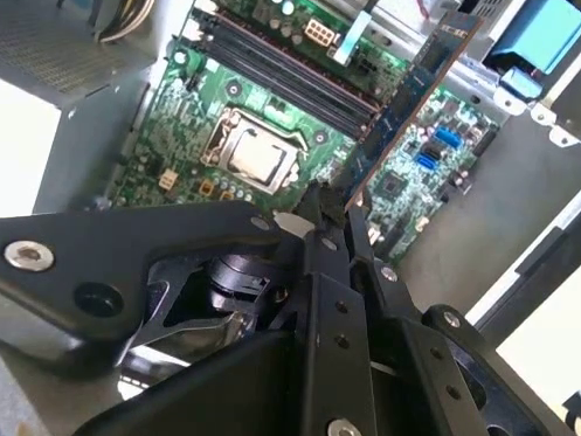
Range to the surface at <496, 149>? Roughly 353 mm from the viewpoint.
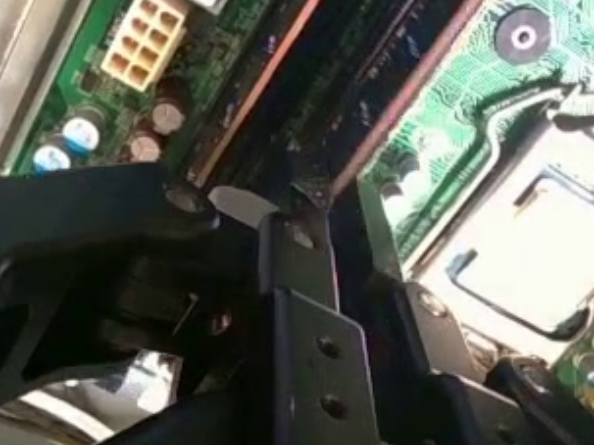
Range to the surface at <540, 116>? Roughly 172 mm from the viewpoint.
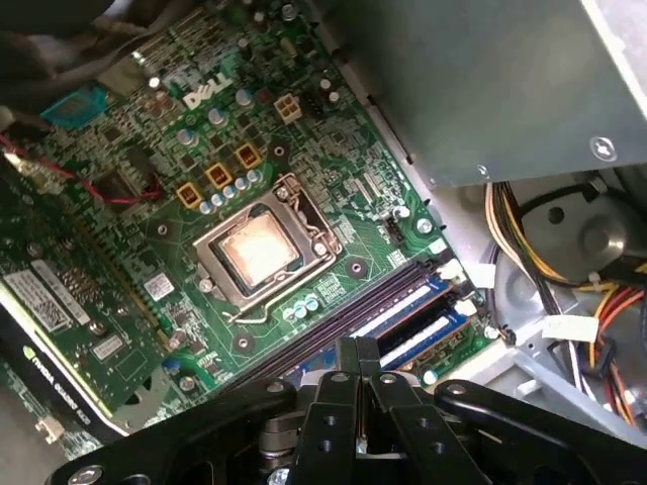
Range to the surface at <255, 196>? Roughly 211 mm from the viewpoint.
